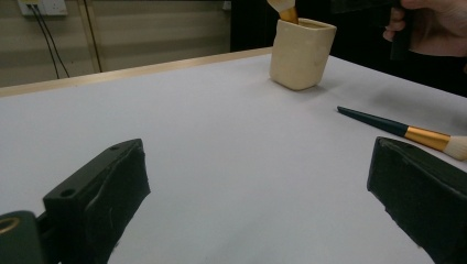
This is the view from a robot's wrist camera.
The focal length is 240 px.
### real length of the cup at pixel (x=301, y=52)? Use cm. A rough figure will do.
Roughly 14 centimeters.

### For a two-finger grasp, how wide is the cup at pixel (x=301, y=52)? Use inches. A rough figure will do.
Roughly 4 inches.

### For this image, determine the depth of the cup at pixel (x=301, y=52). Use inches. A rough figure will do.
Roughly 15 inches.

